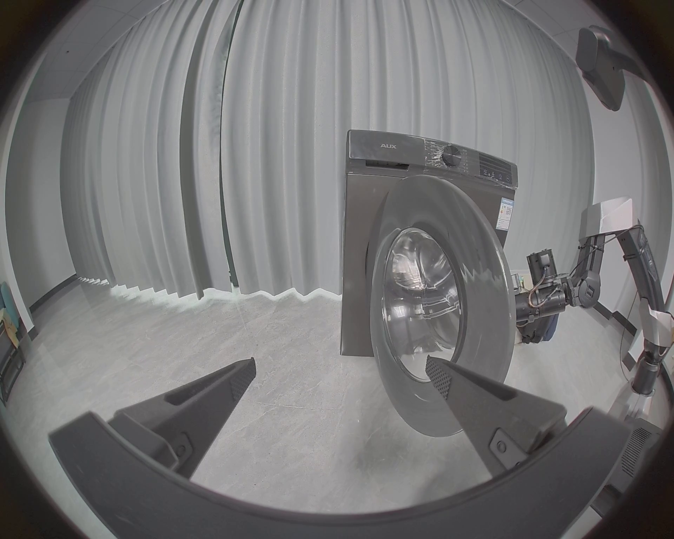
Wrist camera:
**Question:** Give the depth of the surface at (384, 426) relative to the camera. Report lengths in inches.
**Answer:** 18.9 in

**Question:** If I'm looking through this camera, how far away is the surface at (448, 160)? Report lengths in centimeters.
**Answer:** 41.6 cm

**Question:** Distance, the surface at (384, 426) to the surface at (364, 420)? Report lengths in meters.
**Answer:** 0.069 m

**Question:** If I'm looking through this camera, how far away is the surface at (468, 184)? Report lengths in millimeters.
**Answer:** 450 mm

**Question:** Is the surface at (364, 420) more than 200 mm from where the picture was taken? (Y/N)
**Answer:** Y

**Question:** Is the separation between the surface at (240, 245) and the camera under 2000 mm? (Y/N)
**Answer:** Y

